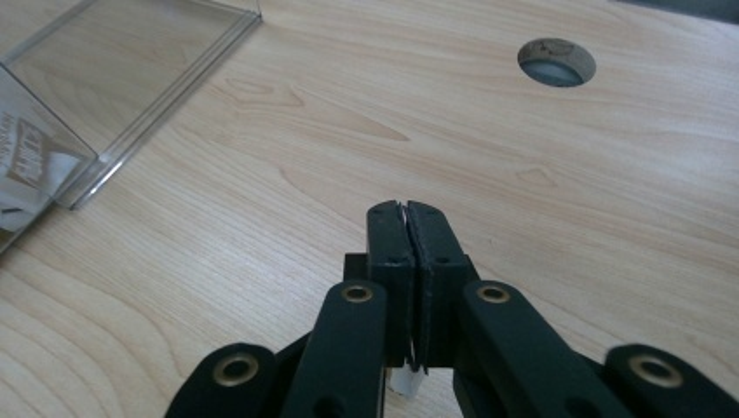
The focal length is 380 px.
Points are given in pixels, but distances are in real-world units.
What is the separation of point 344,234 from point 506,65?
15.9 cm

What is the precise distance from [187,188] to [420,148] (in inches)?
5.24

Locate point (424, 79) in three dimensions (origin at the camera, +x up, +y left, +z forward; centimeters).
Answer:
(8.4, -3.6, 24.5)

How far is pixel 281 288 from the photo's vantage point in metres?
0.18

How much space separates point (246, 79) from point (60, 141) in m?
0.11

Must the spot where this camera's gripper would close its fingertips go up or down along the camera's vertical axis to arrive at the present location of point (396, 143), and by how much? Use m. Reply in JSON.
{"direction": "up", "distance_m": 0.044}

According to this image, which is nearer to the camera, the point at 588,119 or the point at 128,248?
the point at 128,248

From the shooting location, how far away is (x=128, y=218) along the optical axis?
0.20m

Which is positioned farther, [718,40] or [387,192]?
[718,40]

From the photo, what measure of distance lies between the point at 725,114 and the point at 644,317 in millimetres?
145

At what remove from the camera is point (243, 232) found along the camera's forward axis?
19.5 cm

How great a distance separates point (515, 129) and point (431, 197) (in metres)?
0.07

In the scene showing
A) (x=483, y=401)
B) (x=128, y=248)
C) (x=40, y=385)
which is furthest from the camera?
(x=128, y=248)

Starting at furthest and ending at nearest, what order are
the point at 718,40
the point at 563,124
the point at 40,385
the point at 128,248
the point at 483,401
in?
1. the point at 718,40
2. the point at 563,124
3. the point at 128,248
4. the point at 40,385
5. the point at 483,401

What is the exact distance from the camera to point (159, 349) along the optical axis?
0.17 metres

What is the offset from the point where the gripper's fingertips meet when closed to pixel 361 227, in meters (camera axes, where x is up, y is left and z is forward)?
(-0.003, 0.012, 0.081)

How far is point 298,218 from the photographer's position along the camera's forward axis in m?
0.20

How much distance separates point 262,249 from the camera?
0.19 meters

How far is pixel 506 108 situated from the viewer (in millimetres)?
229

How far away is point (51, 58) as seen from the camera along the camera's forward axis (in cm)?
27.5

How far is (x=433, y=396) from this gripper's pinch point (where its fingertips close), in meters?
0.08

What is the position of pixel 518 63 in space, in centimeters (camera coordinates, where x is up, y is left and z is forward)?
(9.7, -10.0, 25.3)

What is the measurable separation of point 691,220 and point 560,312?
0.287ft

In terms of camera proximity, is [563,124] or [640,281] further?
[563,124]

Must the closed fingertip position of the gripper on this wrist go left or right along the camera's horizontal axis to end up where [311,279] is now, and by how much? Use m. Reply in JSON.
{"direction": "left", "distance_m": 0.036}

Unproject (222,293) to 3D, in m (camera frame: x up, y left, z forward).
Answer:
(-0.040, 0.069, 0.179)

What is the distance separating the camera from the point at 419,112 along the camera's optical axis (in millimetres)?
231
